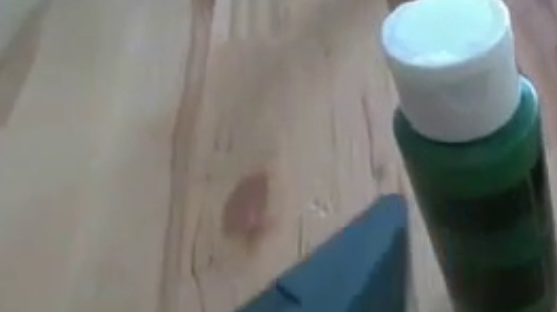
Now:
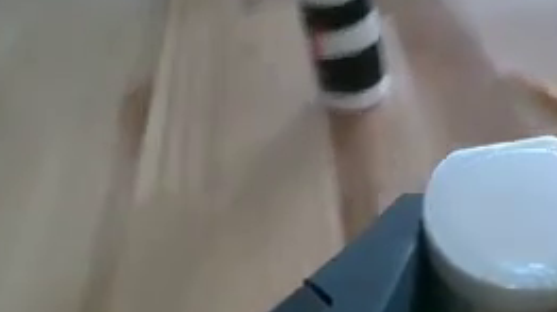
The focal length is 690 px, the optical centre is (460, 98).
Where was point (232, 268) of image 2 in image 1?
[302, 91]
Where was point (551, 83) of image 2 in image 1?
out of view
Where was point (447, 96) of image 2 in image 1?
out of view
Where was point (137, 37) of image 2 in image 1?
out of view
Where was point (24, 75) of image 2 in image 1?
out of view
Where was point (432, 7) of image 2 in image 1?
out of view
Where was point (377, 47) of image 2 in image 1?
out of view
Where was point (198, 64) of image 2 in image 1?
out of view
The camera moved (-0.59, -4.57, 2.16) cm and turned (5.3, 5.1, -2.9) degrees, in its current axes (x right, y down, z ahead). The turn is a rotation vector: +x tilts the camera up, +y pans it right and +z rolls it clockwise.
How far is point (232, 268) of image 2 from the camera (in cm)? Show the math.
In image 1: (302, 91)
Lens distortion: small
Without the rotation = (302, 91) rotated by (-5.3, -5.1, 2.9) degrees = (234, 146)
Parallax in y = 146 - 268 = -122 px
Pixels from centre = 146 - 98 = 48 px
Depth = (focal length × move down - pixels from centre × move ahead) / parallax = (690 × (-4.57) - 48 × 2.16) / (-122) = (-3153.3 - 103.68) / (-122) = -3256.98 / (-122) = 26.7 cm
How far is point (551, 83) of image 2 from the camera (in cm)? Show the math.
In image 1: out of view, so can't triangulate
Depth ≈ 34.0 cm
